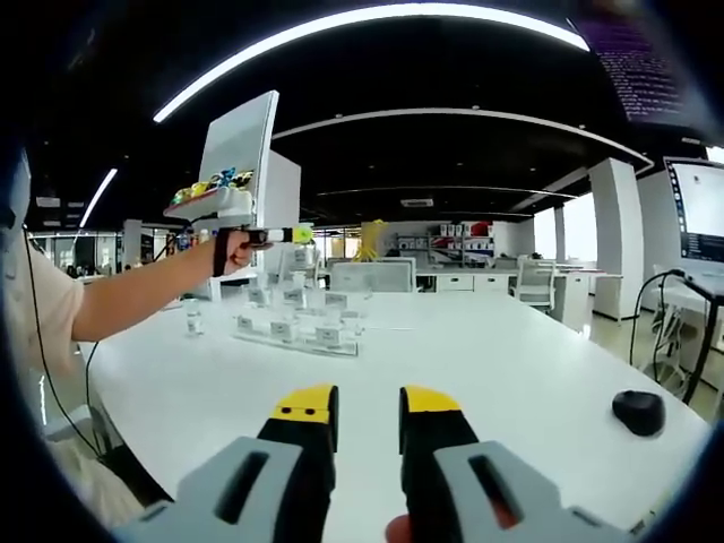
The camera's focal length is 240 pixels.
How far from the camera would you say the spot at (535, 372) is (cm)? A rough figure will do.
About 31 cm

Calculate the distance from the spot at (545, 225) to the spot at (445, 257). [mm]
About 2879 mm

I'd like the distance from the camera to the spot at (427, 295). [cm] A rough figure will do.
About 112 cm

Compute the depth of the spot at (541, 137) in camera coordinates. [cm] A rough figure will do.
About 251 cm

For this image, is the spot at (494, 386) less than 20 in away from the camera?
Yes

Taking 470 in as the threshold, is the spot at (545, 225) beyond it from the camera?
No

